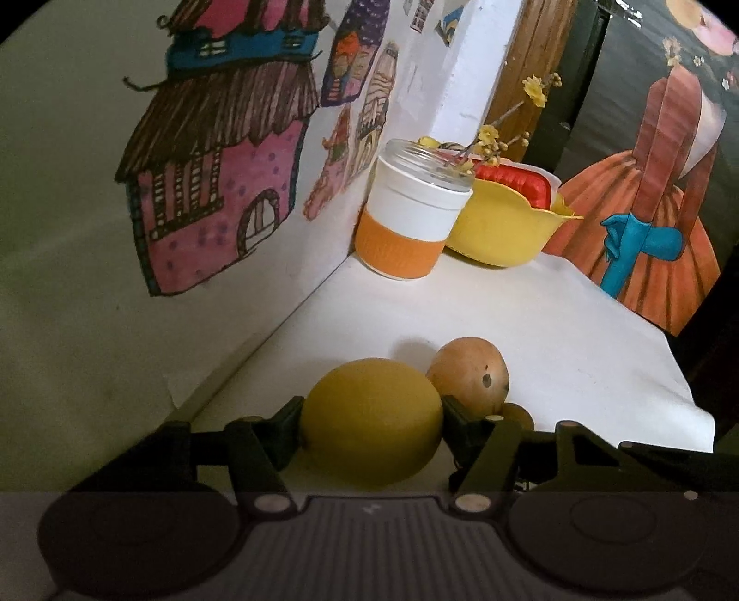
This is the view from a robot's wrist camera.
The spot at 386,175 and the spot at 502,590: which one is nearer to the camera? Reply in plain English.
The spot at 502,590 is in front.
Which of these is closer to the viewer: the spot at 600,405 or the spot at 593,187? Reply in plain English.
The spot at 600,405, by the look of it.
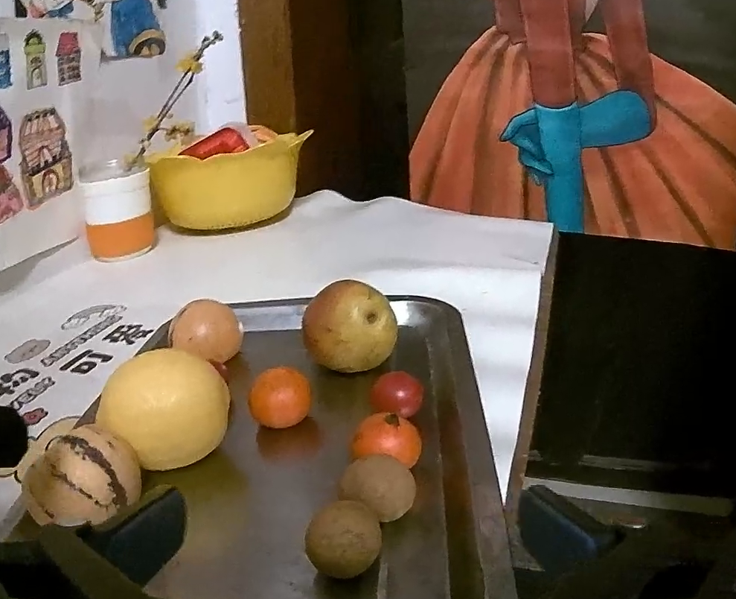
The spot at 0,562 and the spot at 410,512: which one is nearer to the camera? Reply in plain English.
The spot at 0,562 is in front.
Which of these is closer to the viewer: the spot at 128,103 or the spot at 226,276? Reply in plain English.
The spot at 226,276, by the look of it.
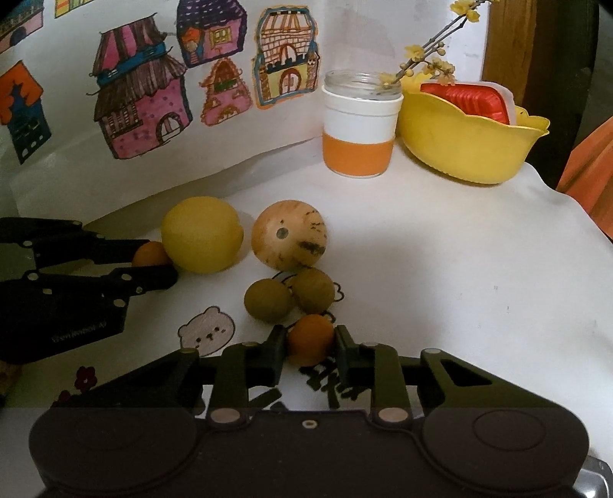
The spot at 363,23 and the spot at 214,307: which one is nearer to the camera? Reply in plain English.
The spot at 214,307 is in front.
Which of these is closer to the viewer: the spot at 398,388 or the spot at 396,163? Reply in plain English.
The spot at 398,388, by the look of it.
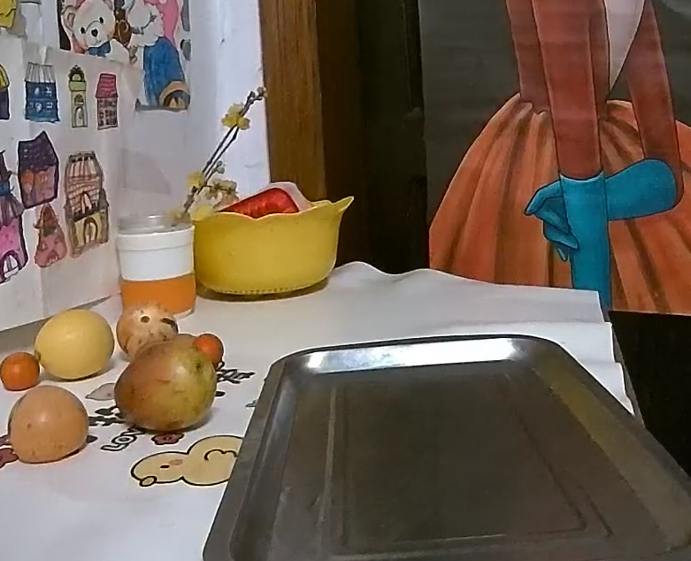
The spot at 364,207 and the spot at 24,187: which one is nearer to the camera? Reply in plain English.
The spot at 24,187 is in front.
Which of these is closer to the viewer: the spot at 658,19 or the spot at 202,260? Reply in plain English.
The spot at 202,260, by the look of it.
